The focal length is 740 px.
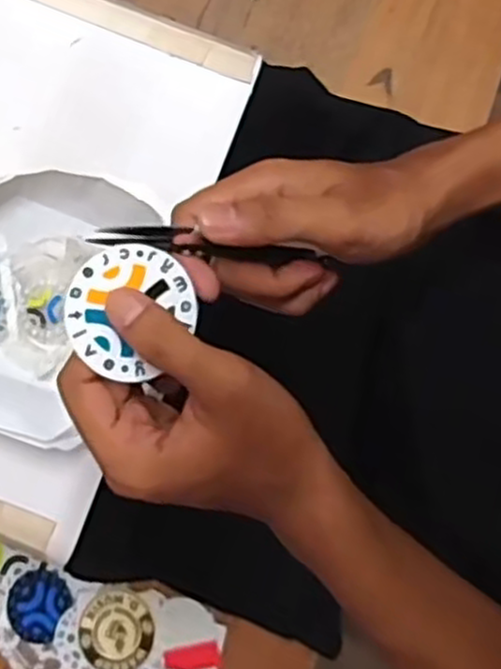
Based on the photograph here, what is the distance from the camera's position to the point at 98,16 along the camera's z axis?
1.749 ft

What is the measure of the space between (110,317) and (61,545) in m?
0.280

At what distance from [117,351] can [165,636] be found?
1.487 feet

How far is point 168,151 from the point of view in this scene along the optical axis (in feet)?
1.801

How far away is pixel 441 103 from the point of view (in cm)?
73.9

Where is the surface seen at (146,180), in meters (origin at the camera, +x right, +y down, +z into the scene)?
(-0.079, -0.117, 0.546)

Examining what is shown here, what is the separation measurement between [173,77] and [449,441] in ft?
1.038

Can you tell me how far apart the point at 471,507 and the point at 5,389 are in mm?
300

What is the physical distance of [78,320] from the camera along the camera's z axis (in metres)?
0.319

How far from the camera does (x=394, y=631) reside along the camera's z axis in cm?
36.3

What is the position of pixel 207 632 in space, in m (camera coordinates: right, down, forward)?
(-0.042, 0.246, 0.713)

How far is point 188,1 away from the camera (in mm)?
708

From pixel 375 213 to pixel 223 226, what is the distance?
0.071m

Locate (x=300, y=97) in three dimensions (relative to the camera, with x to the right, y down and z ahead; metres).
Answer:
(0.049, -0.226, 0.686)

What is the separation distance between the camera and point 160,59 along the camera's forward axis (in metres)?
0.542

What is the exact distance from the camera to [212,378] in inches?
12.51

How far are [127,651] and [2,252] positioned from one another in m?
0.375

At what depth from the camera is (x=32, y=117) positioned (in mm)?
530
